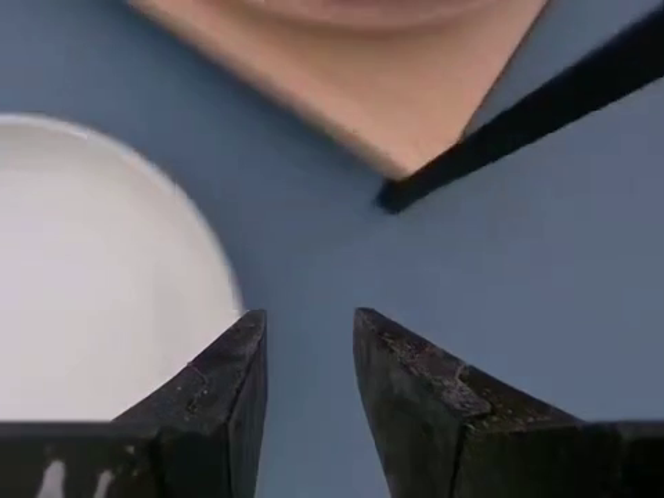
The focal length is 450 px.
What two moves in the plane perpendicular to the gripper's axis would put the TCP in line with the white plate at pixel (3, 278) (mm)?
It's 127 millimeters to the left and 23 millimeters down in the gripper's frame.
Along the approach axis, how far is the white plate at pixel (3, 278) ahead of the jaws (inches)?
3.3 inches or so.
